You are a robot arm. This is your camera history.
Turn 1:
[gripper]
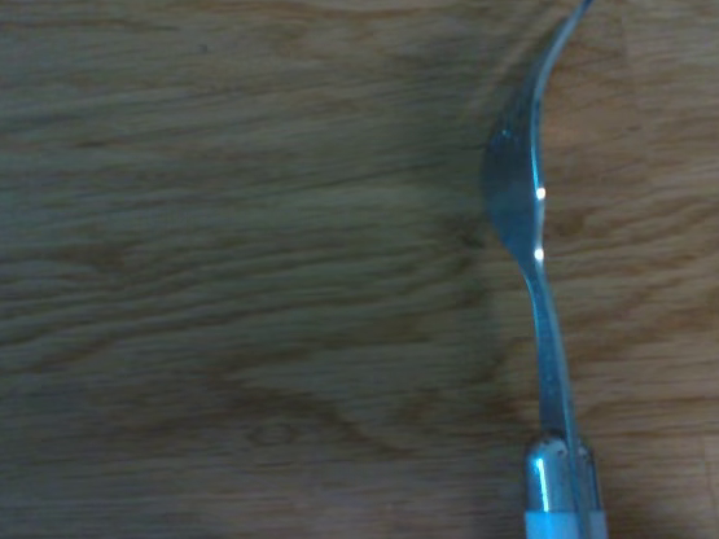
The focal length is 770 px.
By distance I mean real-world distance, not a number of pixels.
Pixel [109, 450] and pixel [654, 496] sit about 10.3 cm from each other.
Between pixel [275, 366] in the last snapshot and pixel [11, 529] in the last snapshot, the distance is 5.5 cm.
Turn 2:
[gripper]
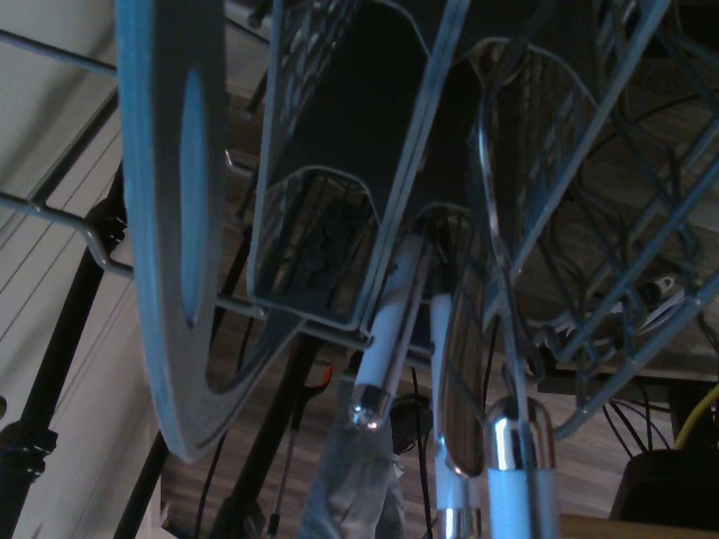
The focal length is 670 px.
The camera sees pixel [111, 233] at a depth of 61.6 cm.
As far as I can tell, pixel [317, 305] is 24.3 cm from the camera.
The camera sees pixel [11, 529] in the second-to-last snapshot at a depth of 14.4 cm.
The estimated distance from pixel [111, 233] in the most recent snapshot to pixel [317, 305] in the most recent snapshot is 43.3 cm.
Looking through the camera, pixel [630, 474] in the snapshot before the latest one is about 14.6 cm away.
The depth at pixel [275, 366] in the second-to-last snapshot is 15.3 cm.
